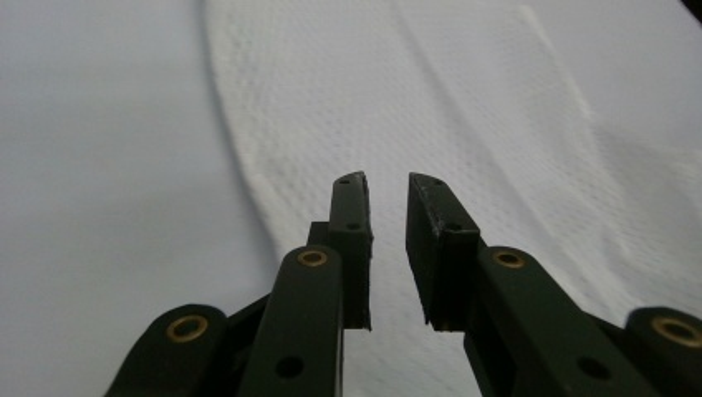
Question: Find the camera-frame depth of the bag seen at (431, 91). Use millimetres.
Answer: 237 millimetres

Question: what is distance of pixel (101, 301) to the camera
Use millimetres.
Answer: 129 millimetres

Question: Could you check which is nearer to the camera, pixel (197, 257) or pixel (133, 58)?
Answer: Pixel (197, 257)

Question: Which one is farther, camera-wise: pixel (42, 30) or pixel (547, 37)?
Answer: Pixel (547, 37)

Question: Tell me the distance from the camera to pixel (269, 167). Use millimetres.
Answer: 176 millimetres

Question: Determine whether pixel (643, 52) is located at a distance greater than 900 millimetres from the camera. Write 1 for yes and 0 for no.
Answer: 0

